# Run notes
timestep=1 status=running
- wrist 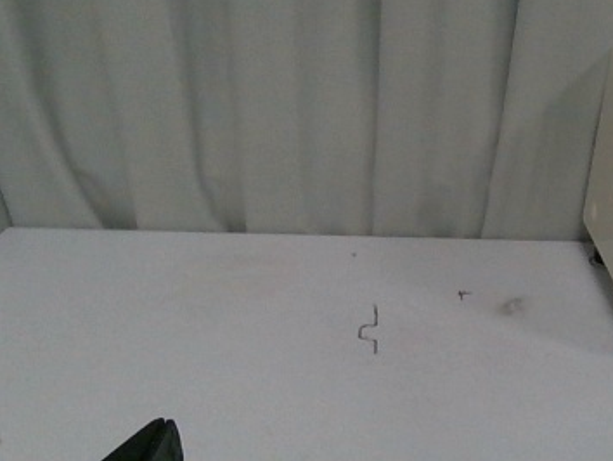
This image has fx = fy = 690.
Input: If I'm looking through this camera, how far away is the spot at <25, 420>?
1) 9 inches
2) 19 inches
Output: 2
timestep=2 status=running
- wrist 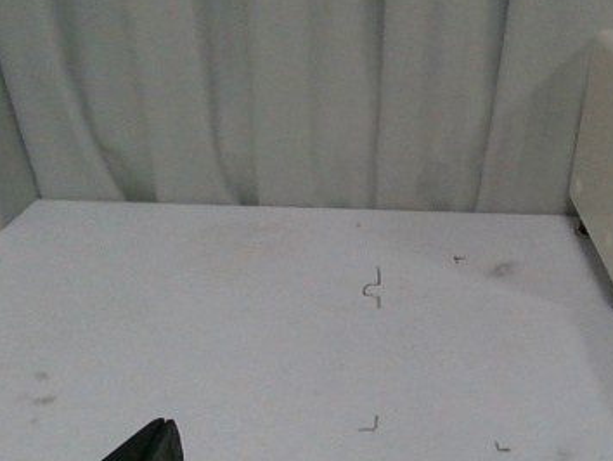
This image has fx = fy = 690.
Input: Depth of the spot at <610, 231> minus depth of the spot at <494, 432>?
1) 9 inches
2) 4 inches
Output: 2
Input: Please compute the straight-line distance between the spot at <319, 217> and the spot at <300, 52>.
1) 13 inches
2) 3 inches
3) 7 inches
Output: 3
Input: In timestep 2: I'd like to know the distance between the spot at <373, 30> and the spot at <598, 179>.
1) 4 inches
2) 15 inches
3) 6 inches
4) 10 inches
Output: 4
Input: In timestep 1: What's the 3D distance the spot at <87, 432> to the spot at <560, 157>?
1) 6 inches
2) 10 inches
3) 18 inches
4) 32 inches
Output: 3
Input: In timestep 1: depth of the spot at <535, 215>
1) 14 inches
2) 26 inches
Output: 2
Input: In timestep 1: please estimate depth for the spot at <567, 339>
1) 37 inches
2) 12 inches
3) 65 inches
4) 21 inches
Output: 4
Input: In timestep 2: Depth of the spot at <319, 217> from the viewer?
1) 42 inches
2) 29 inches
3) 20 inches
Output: 2
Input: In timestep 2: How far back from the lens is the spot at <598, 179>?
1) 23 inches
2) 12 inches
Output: 1
